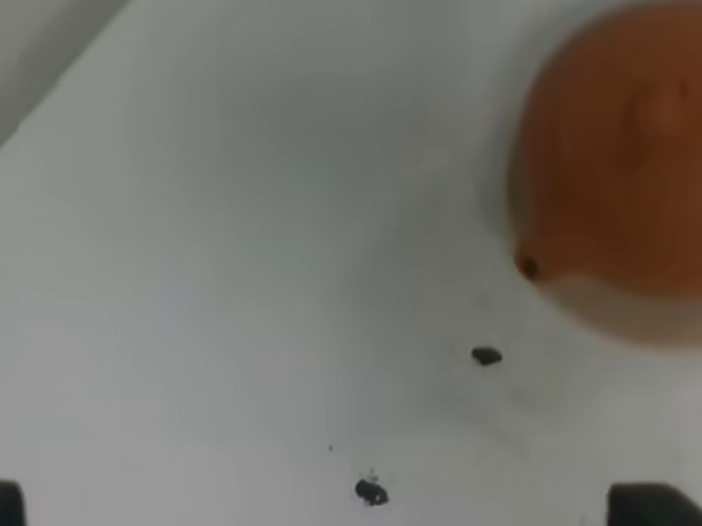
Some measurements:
Input: how far away is the brown teapot at column 680, row 146 from the camera in this shot
Say it as you would aloud.
Output: thirteen inches
Input: Depth comparison between the spot at pixel column 516, row 324 and the spot at pixel column 651, row 520: which is farther?
Output: the spot at pixel column 516, row 324
Input: what depth is the spot at pixel column 520, row 232 at
Say it as you would aloud.
Output: seventeen inches
Input: Taking depth into account, what's the distance between the spot at pixel column 398, row 389 and the brown teapot at column 680, row 146? Say it as you would aloud.
Output: five inches
Input: More than 31 inches between the camera and the spot at pixel column 555, row 459?
Output: no
Input: the depth at the spot at pixel column 220, row 267? Say it as you would aloud.
Output: eighteen inches
Input: how far away is the spot at pixel column 555, row 459 from the spot at pixel column 516, row 324
Say it as you would aloud.
Output: two inches
Input: What's the camera depth reading for the spot at pixel column 396, row 371? Say it as you would aloud.
Output: seventeen inches
